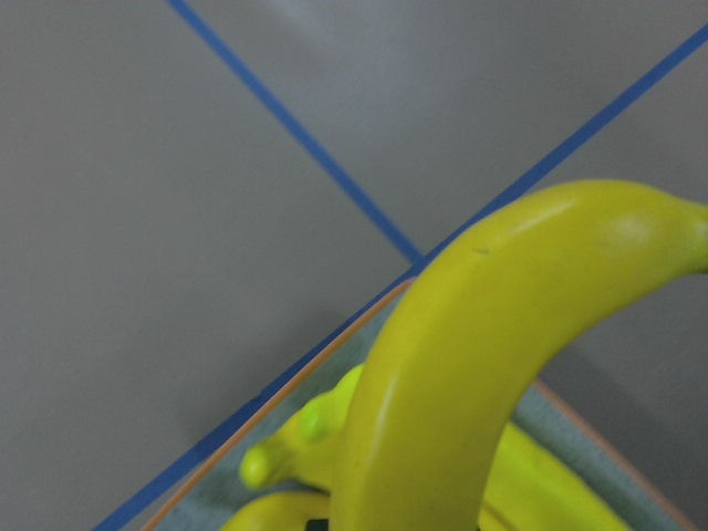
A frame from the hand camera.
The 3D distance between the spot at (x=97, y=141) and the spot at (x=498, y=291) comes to 34 cm.
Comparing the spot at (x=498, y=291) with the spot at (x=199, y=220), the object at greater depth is the spot at (x=199, y=220).
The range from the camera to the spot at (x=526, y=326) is 11 cm.
